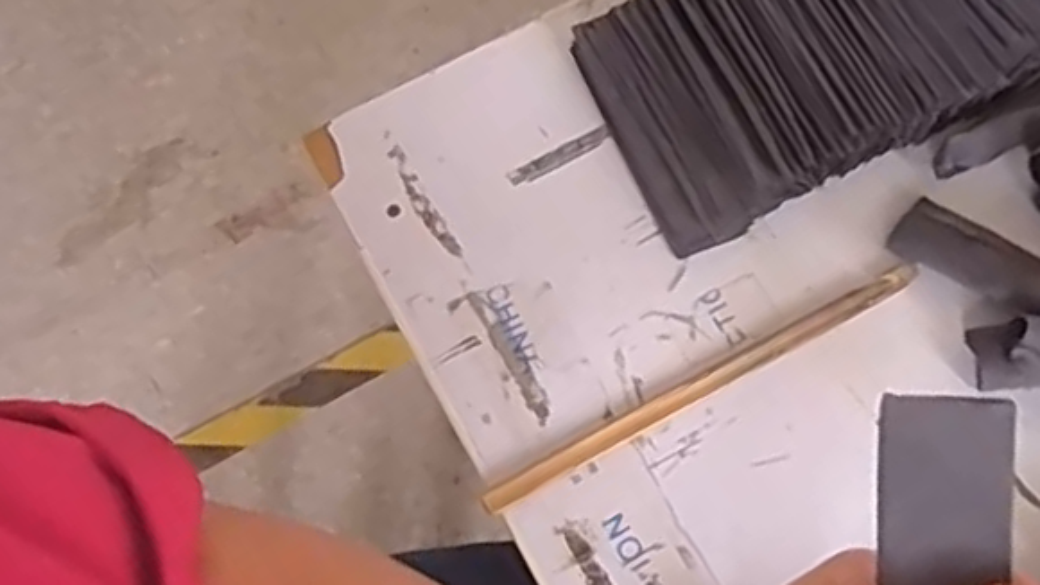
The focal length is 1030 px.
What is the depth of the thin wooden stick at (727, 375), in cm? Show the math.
Edges: (482, 504), (914, 267)
True size ~ 26.8 cm
Size in the image = sqrt((914 - 482)**2 + (504 - 267)**2) = 493 px
Distance from the camera = focal length * true size / size in the image = 1030 * 26.8 / 493 = 56.0 cm
